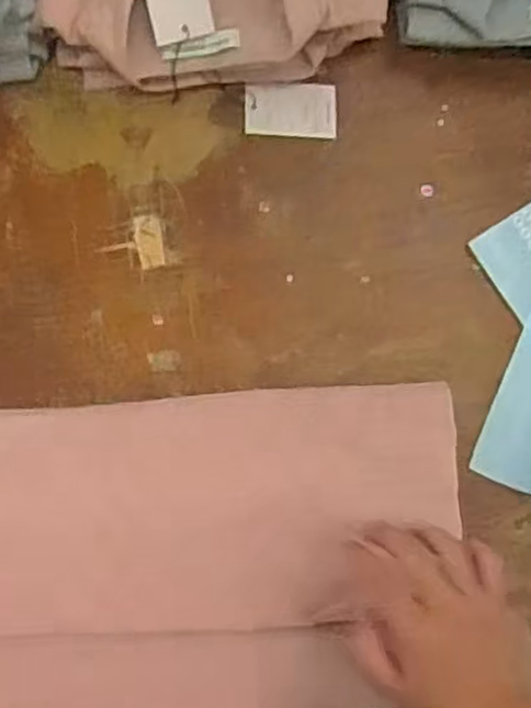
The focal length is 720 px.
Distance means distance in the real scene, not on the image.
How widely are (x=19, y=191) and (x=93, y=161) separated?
0.066 m

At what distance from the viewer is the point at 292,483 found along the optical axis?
0.564 m

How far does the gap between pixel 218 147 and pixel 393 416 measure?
0.889ft

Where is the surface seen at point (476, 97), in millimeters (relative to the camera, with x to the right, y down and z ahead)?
(189, -230, 678)

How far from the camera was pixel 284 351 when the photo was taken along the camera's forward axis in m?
0.599

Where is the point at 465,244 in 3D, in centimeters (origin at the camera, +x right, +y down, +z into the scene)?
(17.2, -9.4, 64.4)

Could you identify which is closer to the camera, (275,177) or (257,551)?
(257,551)

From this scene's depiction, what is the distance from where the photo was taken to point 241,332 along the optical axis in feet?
1.956

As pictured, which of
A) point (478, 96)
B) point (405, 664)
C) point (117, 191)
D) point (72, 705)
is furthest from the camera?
point (478, 96)

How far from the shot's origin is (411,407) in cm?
56.2

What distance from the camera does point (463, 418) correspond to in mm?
609

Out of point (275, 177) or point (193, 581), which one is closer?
point (193, 581)

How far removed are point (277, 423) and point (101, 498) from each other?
0.481 ft

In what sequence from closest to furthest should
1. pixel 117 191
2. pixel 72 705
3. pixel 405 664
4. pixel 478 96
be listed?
pixel 405 664 → pixel 72 705 → pixel 117 191 → pixel 478 96

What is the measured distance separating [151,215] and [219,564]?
29.0cm

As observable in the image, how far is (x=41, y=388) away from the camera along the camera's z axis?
562mm

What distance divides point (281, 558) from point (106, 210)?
1.037 ft

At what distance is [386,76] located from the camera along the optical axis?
666 mm

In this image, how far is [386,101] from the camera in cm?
66.2

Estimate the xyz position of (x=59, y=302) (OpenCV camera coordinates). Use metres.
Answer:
(-0.166, -0.041, 0.576)

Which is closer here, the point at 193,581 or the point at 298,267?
the point at 193,581

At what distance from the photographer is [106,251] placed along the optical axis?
23.27 inches

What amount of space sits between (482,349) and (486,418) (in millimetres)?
58
